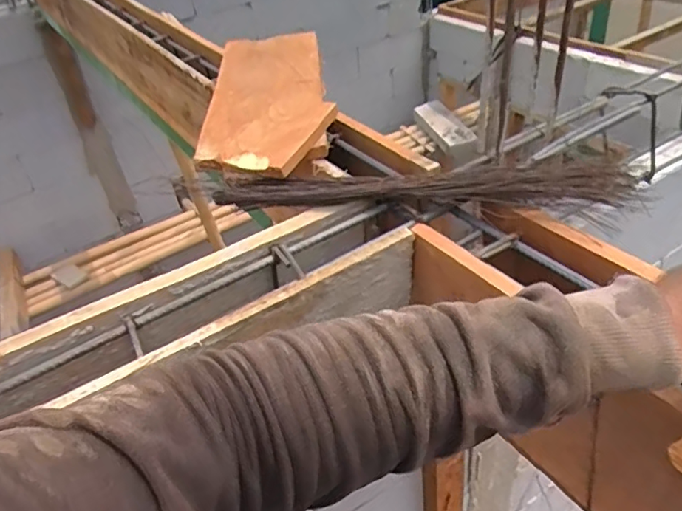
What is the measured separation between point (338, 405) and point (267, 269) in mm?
291

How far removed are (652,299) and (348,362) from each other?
175mm

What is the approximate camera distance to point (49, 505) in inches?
8.53

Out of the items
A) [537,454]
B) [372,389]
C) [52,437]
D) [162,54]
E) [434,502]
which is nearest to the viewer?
[52,437]

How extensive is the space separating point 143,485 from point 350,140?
0.632 m

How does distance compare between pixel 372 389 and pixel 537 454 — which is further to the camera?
pixel 537 454

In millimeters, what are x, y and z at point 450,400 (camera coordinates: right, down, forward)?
(61, 81, 306)

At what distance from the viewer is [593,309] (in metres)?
0.316

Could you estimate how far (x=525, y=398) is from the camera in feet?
1.020

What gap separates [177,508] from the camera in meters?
0.250

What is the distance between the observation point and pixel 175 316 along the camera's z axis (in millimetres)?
535

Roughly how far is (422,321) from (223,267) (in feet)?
0.941

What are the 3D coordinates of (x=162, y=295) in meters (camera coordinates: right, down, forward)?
(-0.174, 0.039, 0.534)

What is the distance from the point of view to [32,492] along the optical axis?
21.6cm

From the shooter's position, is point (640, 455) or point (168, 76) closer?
point (640, 455)

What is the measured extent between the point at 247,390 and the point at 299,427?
0.035 metres

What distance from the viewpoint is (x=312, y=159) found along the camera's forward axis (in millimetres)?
699

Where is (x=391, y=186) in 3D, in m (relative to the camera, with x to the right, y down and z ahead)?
(0.055, -0.076, 0.603)

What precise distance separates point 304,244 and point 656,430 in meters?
0.355

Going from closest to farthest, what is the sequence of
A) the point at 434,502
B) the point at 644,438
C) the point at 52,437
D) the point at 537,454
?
the point at 52,437
the point at 644,438
the point at 537,454
the point at 434,502

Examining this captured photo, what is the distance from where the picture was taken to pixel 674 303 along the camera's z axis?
0.313m

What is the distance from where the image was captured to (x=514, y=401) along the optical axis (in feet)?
1.022

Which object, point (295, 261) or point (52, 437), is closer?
point (52, 437)
